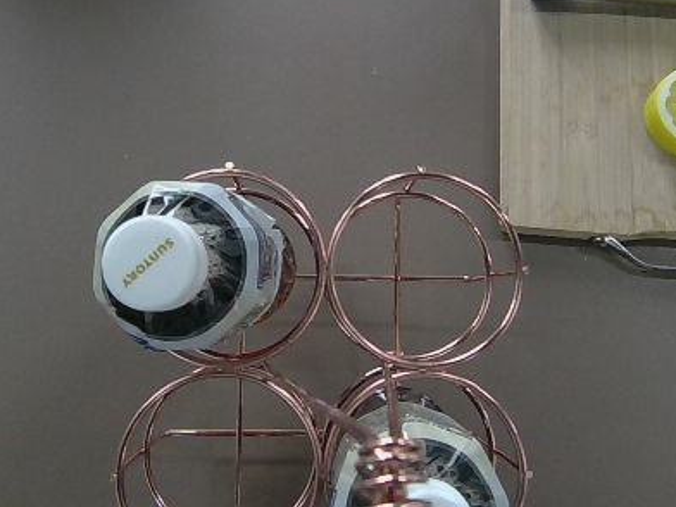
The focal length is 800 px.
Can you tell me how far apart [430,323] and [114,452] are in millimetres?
209

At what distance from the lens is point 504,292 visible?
52.5 cm

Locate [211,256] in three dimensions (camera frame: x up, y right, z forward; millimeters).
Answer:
(-1, -48, 307)

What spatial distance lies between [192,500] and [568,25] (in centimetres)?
40.8

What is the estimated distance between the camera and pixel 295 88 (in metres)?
0.55

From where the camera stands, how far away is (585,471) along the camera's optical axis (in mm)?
498

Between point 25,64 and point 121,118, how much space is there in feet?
0.26

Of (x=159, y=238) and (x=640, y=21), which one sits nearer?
(x=159, y=238)

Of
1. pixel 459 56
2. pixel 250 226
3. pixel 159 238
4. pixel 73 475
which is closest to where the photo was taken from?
pixel 159 238

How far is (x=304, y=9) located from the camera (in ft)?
1.87

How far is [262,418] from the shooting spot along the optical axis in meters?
0.49

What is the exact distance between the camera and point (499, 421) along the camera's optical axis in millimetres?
503

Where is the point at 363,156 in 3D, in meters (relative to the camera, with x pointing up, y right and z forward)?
(0.066, 0.017, 0.544)

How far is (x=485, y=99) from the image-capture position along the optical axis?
1.835 ft

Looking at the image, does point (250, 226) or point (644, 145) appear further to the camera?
point (644, 145)

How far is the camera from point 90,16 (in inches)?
22.02

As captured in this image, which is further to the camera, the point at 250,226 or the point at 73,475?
the point at 73,475

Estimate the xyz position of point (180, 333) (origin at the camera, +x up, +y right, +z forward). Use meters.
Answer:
(-0.031, -0.061, 0.311)

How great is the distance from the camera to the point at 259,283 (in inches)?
12.90

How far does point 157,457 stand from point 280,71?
26.8 centimetres

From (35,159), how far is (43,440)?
0.596 feet

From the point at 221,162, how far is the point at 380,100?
4.67 inches

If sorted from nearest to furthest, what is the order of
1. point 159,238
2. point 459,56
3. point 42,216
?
point 159,238 → point 42,216 → point 459,56
